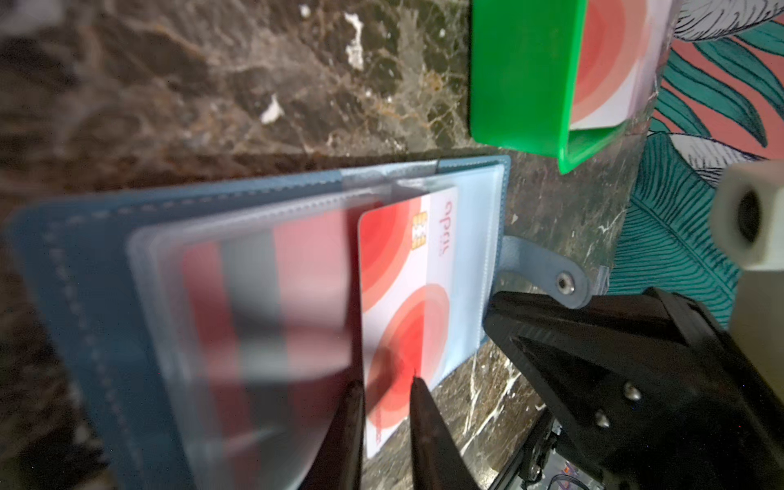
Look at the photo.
The straight-line distance between the gripper tips and the white credit card @ x=406, y=289 is 3.4 centimetres.
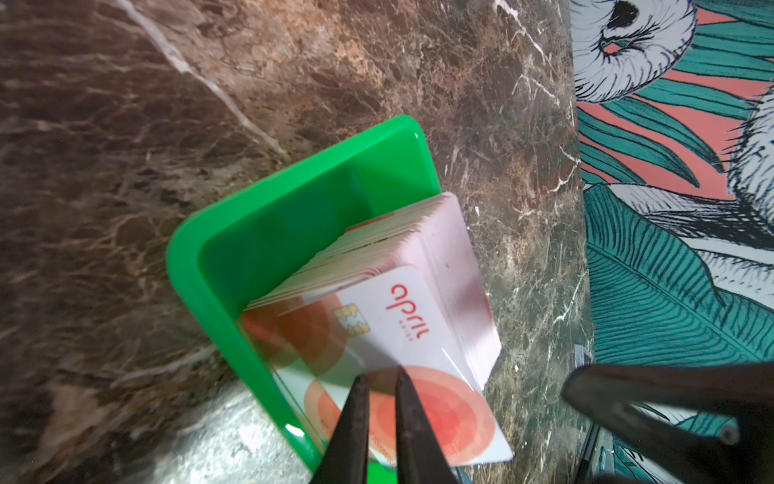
The straight-line distance between the gripper tips and the credit cards @ x=377, y=331 is 2.8 centimetres.
